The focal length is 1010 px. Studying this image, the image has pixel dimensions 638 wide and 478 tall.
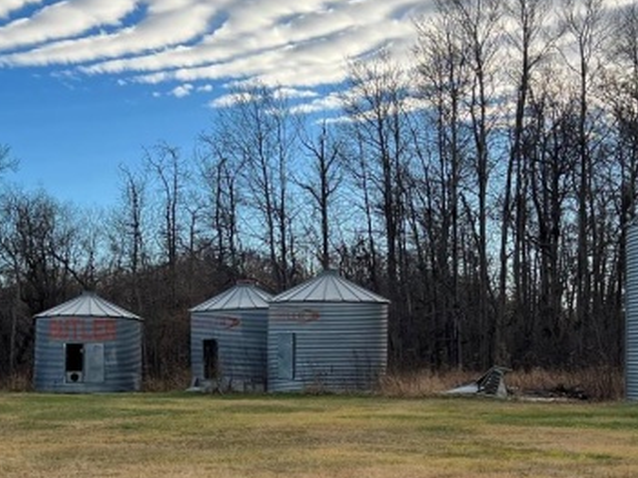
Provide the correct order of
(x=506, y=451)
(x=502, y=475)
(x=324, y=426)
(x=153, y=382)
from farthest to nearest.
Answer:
(x=153, y=382) → (x=324, y=426) → (x=506, y=451) → (x=502, y=475)

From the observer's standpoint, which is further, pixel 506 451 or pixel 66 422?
pixel 66 422

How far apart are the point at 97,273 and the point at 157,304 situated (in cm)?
401

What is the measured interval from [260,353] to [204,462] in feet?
68.5

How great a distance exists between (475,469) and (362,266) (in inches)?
1361

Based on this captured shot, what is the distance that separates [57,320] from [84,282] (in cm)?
1370

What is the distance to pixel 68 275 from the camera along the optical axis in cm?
4699

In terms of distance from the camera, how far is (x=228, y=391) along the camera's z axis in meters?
30.8

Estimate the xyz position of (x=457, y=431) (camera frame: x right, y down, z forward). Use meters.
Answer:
(2.15, 3.01, 15.68)

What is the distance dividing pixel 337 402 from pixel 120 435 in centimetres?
958

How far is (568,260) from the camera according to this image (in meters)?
40.6

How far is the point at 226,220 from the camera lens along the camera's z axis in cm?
4804

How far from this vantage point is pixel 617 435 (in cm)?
1494

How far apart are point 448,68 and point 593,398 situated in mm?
19633

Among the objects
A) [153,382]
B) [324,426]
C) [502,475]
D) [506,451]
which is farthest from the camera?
[153,382]

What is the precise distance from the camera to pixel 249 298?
3282cm

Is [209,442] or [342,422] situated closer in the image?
[209,442]

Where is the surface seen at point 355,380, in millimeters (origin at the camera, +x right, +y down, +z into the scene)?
(1082, 4258, 30114)

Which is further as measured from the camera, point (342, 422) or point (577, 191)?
point (577, 191)

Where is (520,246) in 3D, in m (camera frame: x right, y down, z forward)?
(7.91, 0.34, 40.40)

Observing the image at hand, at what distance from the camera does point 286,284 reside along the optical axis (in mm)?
46049

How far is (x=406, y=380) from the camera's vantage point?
94.5 feet

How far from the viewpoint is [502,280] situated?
38.9m
